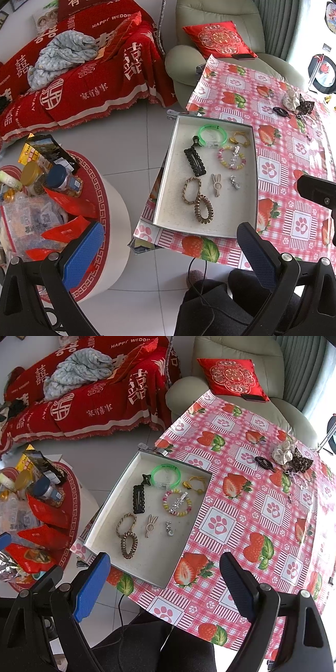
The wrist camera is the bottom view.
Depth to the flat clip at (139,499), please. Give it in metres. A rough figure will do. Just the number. 0.38
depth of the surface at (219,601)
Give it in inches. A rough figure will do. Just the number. 12
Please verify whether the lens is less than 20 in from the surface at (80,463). No
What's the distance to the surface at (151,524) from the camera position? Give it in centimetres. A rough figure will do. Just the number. 36
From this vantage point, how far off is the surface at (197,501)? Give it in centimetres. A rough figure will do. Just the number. 38
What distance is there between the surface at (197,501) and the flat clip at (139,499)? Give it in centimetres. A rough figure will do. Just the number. 14
